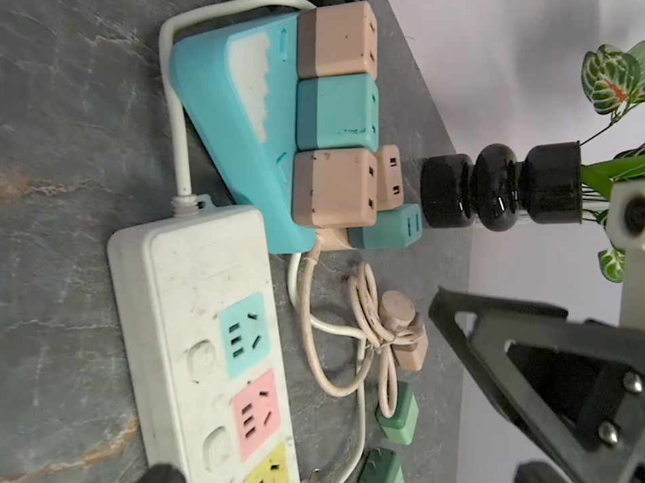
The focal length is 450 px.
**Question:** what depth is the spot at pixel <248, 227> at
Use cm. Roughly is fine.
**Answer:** 24 cm from the camera.

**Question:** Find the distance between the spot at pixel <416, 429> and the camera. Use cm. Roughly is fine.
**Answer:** It's about 54 cm away.

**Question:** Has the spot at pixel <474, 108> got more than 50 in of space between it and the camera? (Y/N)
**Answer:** N.

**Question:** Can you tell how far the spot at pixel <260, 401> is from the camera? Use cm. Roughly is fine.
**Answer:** It's about 25 cm away.

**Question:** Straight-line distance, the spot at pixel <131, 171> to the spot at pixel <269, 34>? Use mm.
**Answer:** Close to 99 mm.

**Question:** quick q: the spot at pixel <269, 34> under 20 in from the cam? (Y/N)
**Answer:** Y.

